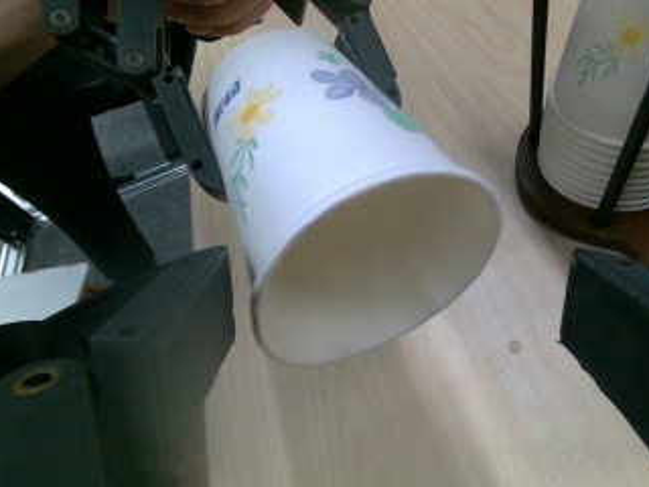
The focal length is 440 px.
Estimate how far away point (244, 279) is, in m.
0.254
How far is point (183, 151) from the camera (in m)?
0.130
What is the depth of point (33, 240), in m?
1.347
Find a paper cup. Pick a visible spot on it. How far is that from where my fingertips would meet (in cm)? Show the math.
Where the fingertips would meet: pixel (392, 268), depth ≈ 11.2 cm
Paper cup: pixel (366, 171), depth ≈ 8.2 cm
Forward = object depth - fingertip depth = 8.2 - 11.2 = -3.0 cm
Right of the fingertips ≈ -0.7 cm
Down from the fingertips ≈ -2.0 cm
Total distance = √(forward² + right² + down²) = √((-3.0)² + (-0.7)² + (-2.0)²) = 3.7 cm
